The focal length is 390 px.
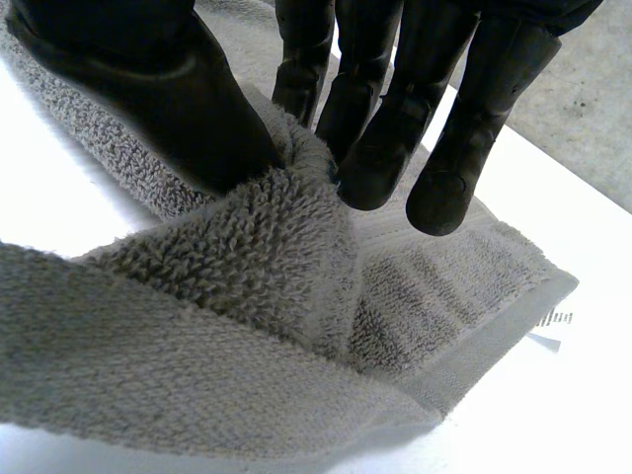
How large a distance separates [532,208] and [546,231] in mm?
37

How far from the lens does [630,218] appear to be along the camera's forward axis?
0.516m

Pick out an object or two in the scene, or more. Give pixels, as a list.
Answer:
- small white label (552, 320)

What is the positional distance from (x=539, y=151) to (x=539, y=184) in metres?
0.130

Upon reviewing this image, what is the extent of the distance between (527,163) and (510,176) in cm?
8.7

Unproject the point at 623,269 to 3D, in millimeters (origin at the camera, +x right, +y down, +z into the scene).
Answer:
(306, 35, 379)

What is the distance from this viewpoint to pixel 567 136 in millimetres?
556

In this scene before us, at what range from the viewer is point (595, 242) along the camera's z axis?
40.4 centimetres

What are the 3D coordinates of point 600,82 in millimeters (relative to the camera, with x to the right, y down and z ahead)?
(386, -203, 516)

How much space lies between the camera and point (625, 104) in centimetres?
50.7

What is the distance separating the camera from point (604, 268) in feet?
1.190

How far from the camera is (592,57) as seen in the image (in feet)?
1.692

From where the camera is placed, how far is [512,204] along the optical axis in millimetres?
387

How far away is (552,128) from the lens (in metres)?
0.566

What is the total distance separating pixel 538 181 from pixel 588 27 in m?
0.232
